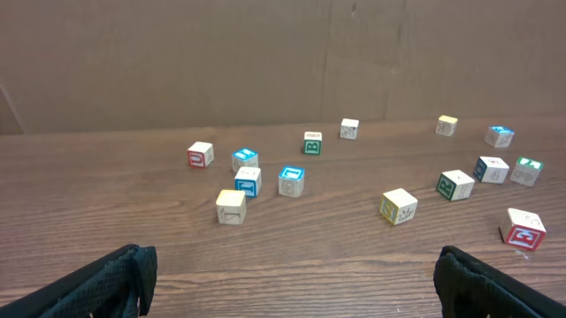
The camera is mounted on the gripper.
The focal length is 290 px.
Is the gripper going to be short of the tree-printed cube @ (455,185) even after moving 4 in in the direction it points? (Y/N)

Y

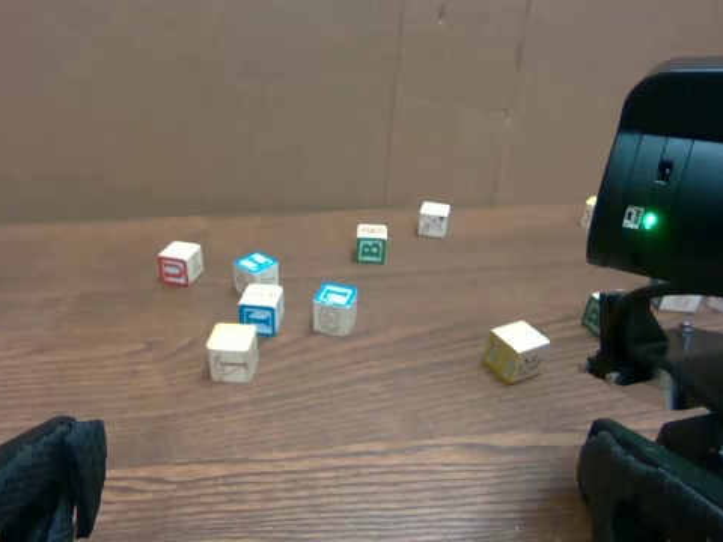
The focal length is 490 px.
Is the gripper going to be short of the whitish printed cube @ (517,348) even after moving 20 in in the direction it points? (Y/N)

N

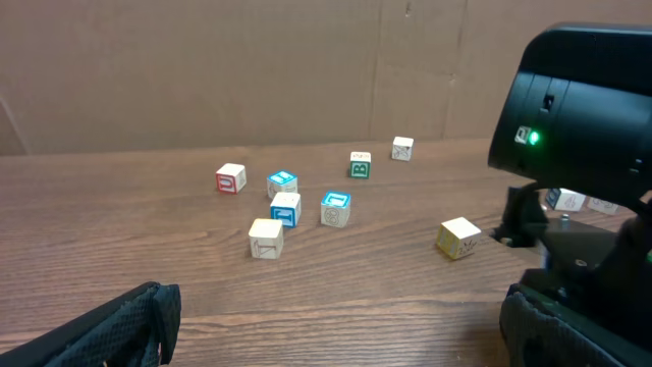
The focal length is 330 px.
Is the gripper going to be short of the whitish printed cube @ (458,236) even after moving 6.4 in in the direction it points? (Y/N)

Y

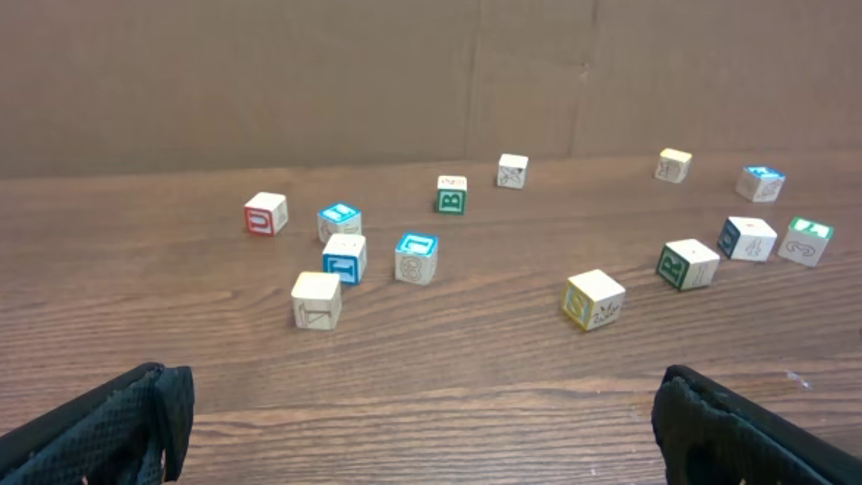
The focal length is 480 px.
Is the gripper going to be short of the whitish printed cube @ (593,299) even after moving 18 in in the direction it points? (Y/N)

N

